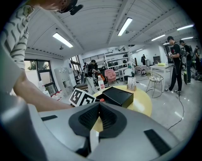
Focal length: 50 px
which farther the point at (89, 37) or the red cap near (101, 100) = the point at (89, 37)
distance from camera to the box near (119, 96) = 0.3 m
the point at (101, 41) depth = 2.7 m
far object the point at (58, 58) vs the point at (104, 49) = the point at (104, 49)
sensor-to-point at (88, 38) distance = 2.1 m
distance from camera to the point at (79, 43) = 2.2 m
